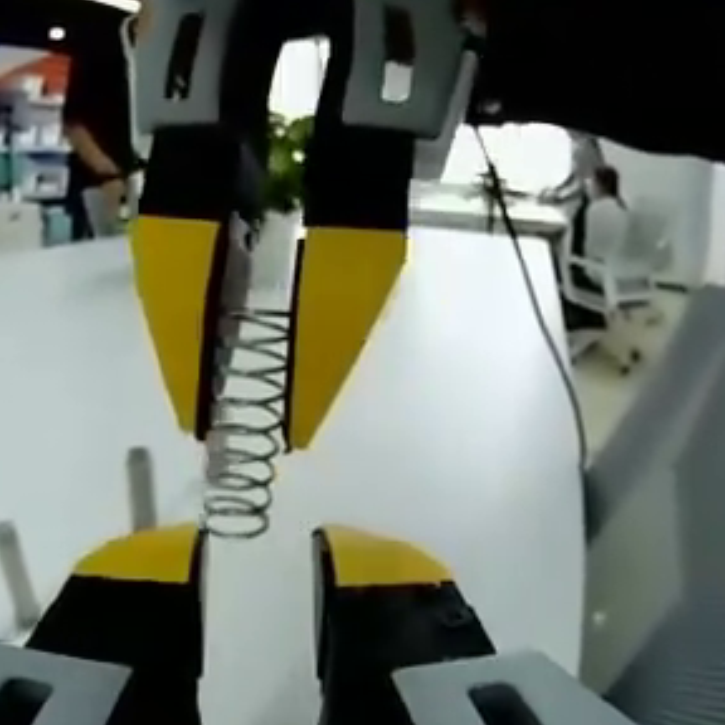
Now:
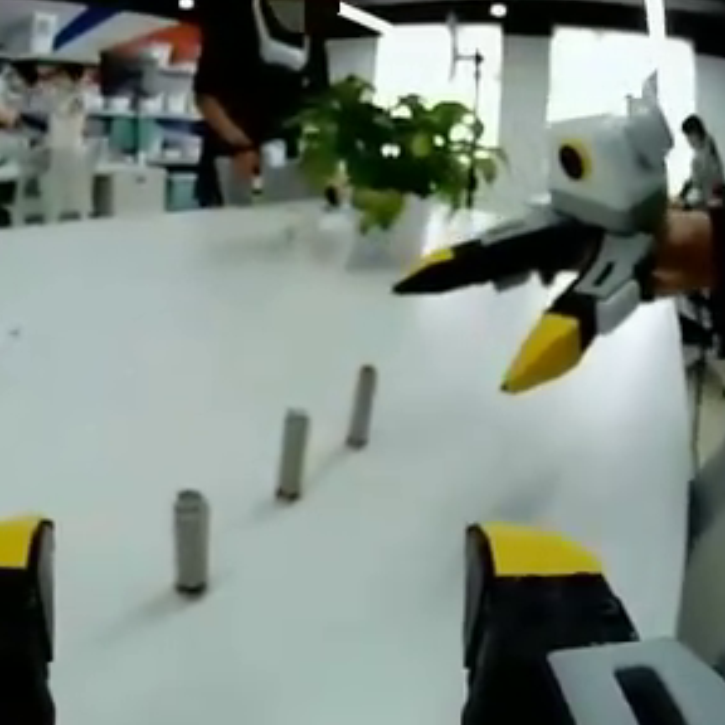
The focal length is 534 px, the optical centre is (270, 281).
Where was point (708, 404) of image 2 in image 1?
[602, 387]
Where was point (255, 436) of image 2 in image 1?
[121, 471]
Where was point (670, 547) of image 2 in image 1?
[568, 542]
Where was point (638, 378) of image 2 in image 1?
[520, 370]
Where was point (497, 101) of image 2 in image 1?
hidden
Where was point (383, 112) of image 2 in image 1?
hidden
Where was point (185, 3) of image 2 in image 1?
[55, 34]
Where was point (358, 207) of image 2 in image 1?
hidden
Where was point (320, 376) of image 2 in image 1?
hidden
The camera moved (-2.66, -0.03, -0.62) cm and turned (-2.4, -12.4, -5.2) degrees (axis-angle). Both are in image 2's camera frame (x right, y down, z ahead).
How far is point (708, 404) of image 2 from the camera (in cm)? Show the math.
Match in image 1: (602, 387)
Lens distortion: too large to triangulate
Depth by eye ≈ 217.5 cm
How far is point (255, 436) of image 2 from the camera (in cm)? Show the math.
Match in image 1: (121, 471)
Lens distortion: too large to triangulate
Depth by eye ≈ 36.1 cm
